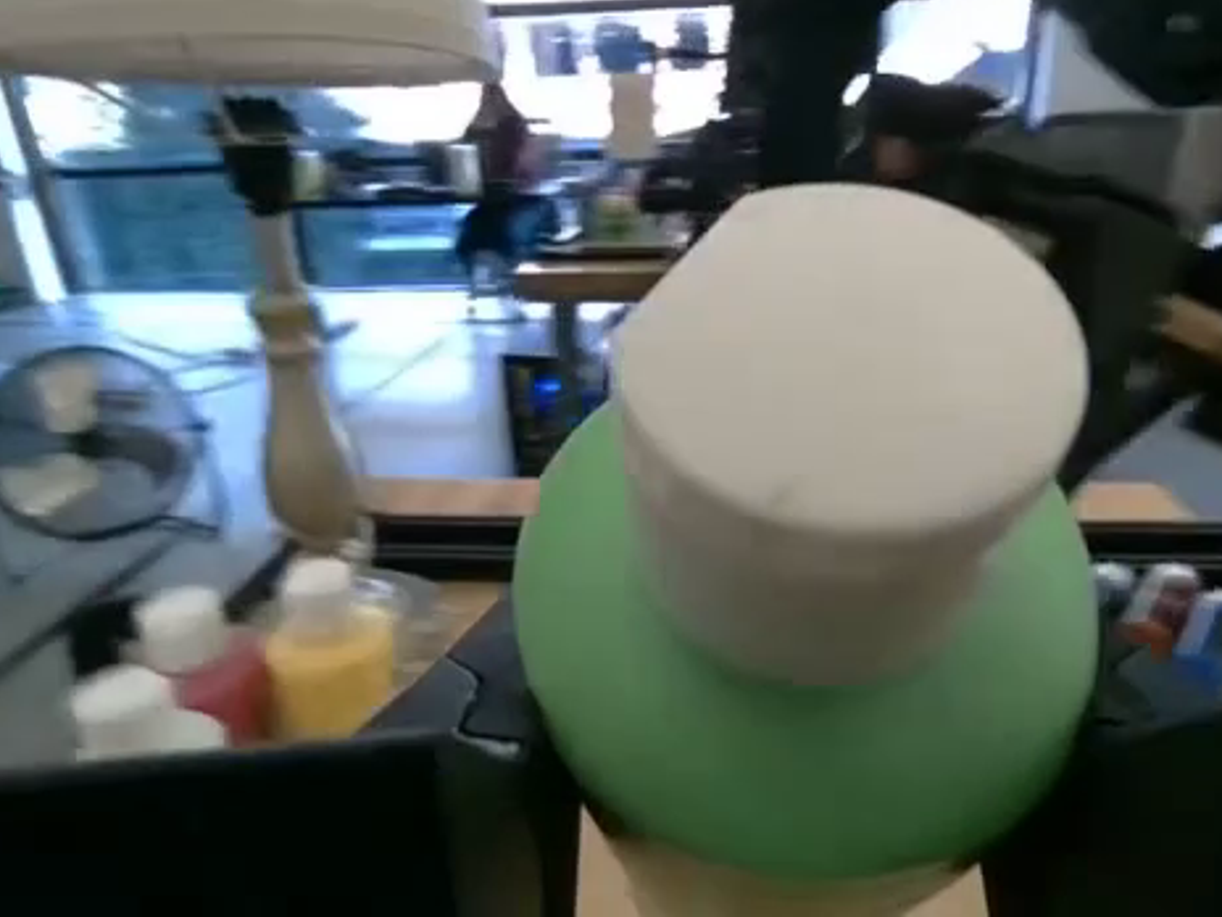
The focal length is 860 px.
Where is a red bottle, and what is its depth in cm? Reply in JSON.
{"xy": [206, 654], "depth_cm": 32.3}
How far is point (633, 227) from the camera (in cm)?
221.3
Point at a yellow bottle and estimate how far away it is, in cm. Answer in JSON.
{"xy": [330, 641], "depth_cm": 33.7}
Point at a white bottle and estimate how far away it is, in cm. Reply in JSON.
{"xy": [130, 720], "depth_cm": 27.0}
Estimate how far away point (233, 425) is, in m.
3.26
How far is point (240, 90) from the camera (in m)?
0.43
